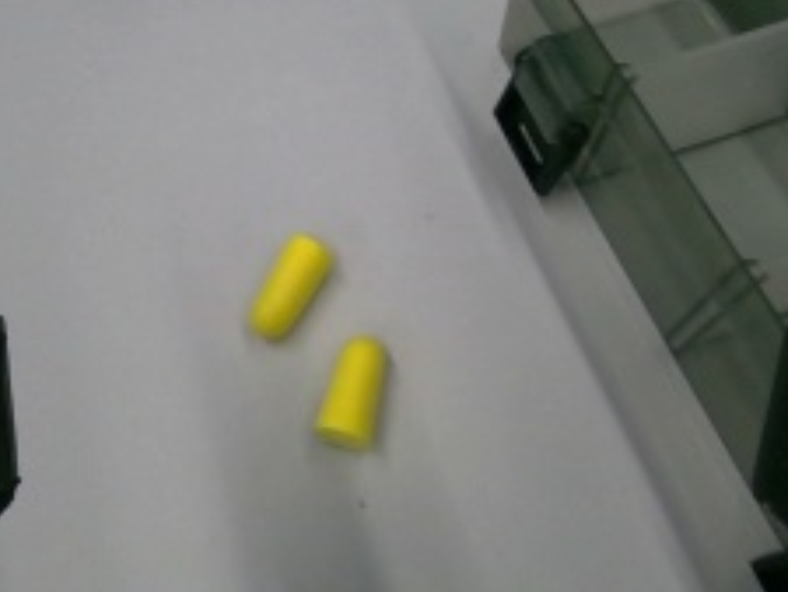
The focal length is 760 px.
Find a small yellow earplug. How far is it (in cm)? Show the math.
Pixel: (351, 397)
Endpoints: (341, 446), (368, 337)
Size in pixels = √((368 − 341)² + (446 − 337)²) = 112 px
Real size ≈ 2.5 cm
Distance from the camera = focal length × real size ÷ size in pixels = 760 × 2.5 ÷ 112 = 17.0 cm
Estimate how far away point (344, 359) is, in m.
0.171
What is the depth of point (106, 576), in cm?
16.2
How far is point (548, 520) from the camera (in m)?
0.162
